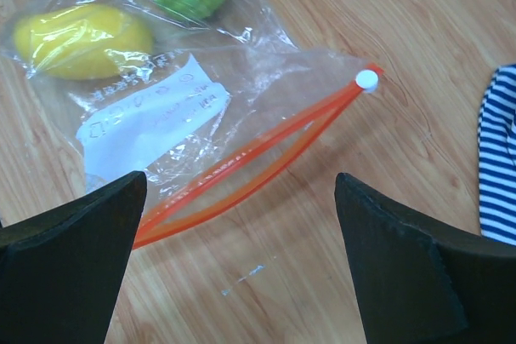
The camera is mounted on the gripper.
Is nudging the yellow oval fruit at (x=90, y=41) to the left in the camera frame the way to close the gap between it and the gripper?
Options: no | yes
no
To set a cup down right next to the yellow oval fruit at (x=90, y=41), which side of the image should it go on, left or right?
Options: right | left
left
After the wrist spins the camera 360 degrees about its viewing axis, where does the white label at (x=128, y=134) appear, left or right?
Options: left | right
left
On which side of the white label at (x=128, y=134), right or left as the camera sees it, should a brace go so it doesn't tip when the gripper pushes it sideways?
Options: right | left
left
